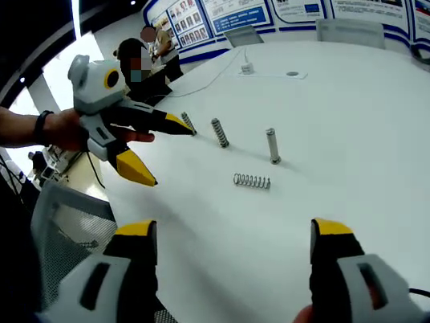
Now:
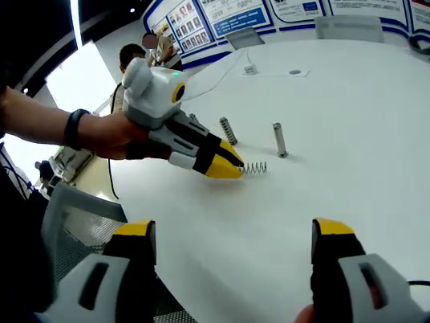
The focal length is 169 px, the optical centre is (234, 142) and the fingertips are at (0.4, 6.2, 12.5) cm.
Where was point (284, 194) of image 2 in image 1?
[276, 202]
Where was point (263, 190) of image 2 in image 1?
[255, 197]
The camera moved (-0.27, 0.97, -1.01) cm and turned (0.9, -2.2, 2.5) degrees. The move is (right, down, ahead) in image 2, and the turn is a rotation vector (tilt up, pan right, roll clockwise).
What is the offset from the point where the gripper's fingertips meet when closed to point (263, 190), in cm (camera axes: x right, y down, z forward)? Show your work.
Same point in image 1: (255, 197)
Lens distortion: small
With the camera's turn undone = (255, 197) rotated by (-0.9, 2.2, -2.5) degrees = (264, 199)
Disparity in y = 199 - 190 = 9 px, too small to triangulate
Depth by eye ≈ 22.3 cm
Right of the camera ≈ 4.0 cm
Down from the camera ≈ 6.6 cm
From the fingertips = (right, down, depth) - fingertips = (4.0, 6.6, 22.3) - (0.4, 6.2, 12.5) = (3.6, 0.4, 9.8) cm
Between the fingers? no
